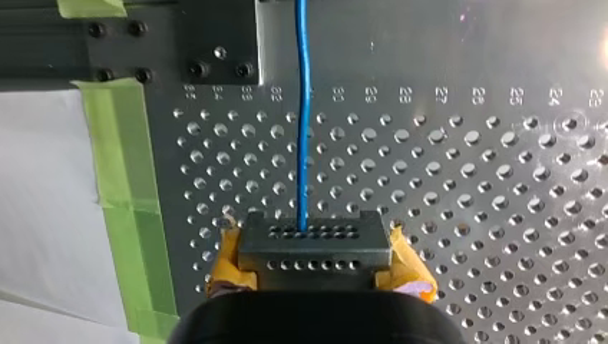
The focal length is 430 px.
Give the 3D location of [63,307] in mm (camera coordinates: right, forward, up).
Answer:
(-219, 392, -112)

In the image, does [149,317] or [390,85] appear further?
[149,317]

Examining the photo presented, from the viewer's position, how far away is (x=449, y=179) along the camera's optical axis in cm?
26.9

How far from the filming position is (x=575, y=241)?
0.262 m

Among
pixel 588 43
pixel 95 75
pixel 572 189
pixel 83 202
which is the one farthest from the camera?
pixel 83 202

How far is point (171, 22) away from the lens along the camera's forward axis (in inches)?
10.79

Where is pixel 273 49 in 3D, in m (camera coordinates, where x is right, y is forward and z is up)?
(-0.020, 0.265, 0.083)

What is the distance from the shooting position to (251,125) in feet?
0.937

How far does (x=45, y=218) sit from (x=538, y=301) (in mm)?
378

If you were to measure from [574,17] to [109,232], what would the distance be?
1.127 ft

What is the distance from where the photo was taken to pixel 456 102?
250 mm

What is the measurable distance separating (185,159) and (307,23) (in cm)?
12.7

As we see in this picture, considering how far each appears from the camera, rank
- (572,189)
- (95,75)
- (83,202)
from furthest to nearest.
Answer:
1. (83,202)
2. (95,75)
3. (572,189)

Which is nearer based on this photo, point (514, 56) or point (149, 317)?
point (514, 56)

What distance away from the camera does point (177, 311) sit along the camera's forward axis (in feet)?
1.177

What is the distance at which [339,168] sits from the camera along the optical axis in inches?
11.13

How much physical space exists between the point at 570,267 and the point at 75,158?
35.2 centimetres

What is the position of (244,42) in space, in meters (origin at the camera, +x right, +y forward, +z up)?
(-0.037, 0.263, 0.086)

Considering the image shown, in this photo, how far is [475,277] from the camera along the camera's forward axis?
0.285 m

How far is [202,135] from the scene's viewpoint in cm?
29.7

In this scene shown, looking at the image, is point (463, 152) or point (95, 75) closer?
point (463, 152)

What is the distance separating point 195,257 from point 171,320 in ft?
0.228
